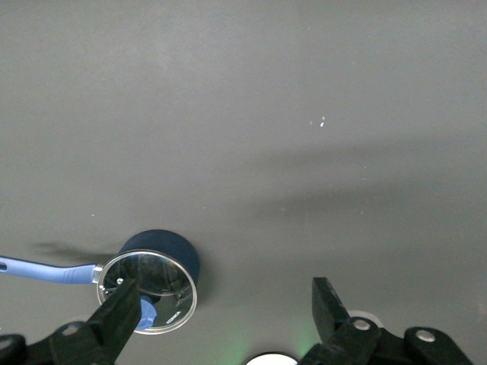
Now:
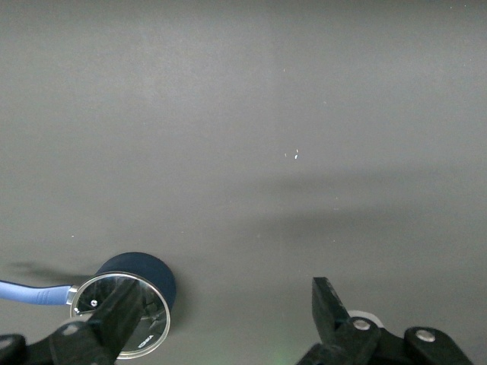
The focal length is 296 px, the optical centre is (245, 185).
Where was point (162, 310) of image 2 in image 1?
[187, 286]
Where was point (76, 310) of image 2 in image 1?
[102, 288]
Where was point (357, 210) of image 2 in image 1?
[387, 179]
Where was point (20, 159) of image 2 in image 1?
[33, 137]
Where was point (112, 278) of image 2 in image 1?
[136, 256]
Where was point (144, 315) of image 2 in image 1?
[170, 292]
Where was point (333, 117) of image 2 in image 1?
[363, 79]
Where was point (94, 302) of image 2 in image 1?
[120, 280]
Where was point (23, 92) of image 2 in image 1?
[31, 65]
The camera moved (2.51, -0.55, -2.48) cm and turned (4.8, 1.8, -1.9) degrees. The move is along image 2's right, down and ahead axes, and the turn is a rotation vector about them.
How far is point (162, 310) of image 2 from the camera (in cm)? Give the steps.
Same point in image 1: (187, 286)
Lens distortion: small
Without the rotation = (187, 286) rotated by (-4.8, -1.8, 1.9) degrees = (171, 313)
Parallax in x = 171 − 162 = 9 px, too small to triangulate
Estimated depth ≈ 52.2 cm
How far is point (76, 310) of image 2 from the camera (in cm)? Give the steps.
Same point in image 1: (102, 288)
Lens distortion: small
Without the rotation = (102, 288) rotated by (-4.8, -1.8, 1.9) degrees = (81, 313)
Parallax in x = 81 − 76 = 5 px, too small to triangulate
Estimated depth ≈ 49.8 cm
